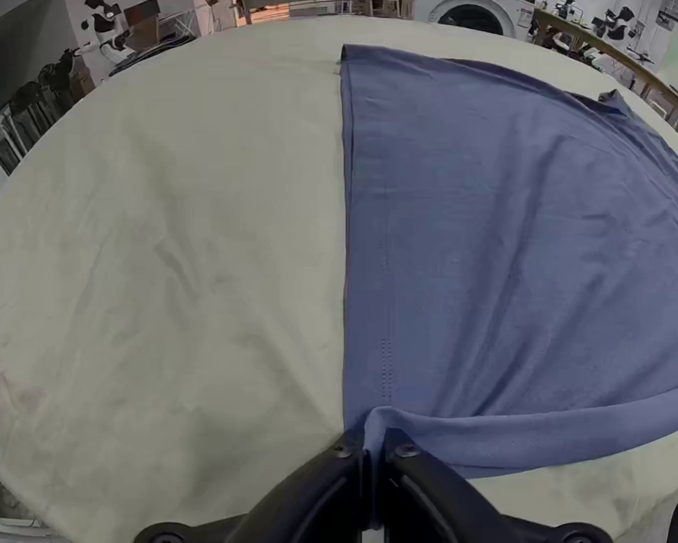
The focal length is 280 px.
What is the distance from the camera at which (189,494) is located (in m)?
0.122

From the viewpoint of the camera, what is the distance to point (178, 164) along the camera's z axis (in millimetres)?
207

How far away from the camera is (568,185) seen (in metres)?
0.212

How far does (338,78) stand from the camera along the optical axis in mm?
275

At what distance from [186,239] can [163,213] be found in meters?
0.036

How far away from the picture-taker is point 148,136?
9.35 inches

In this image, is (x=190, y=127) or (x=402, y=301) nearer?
(x=402, y=301)

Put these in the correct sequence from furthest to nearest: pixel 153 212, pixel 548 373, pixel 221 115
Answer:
pixel 221 115 → pixel 153 212 → pixel 548 373

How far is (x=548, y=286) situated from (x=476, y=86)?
26.2 centimetres

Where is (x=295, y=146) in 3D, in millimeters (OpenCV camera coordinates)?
(-36, -100, 214)

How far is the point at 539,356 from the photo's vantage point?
0.153 m

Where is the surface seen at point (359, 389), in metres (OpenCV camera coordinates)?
(0.011, 0.067, 0.151)

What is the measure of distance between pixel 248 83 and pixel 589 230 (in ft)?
1.294

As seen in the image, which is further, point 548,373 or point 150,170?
point 150,170

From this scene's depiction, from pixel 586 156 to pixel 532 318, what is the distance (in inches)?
9.38

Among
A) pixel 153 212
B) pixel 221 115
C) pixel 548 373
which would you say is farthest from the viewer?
pixel 221 115

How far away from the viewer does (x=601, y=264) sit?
0.591 ft

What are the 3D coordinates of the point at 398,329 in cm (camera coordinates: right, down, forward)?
(3.6, 3.5, 16.4)

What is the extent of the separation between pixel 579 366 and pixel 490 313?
0.297ft

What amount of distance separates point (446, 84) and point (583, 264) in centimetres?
24.7

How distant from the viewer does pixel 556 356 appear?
6.04 inches

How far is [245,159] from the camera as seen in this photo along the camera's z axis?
20.6 centimetres
